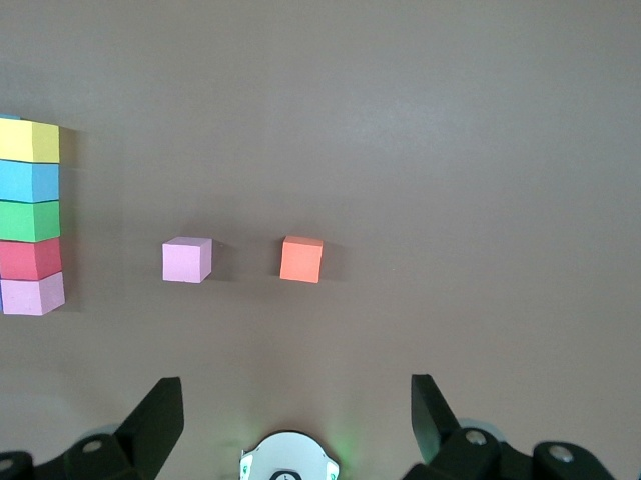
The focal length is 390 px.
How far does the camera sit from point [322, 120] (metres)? 0.624 metres
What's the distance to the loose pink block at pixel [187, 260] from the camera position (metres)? 0.605 metres
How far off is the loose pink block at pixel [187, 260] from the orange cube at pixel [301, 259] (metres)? 0.178 metres
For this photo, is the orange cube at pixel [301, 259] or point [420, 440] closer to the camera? point [420, 440]
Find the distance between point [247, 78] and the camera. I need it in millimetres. 612 millimetres
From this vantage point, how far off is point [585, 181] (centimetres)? 63.6 centimetres
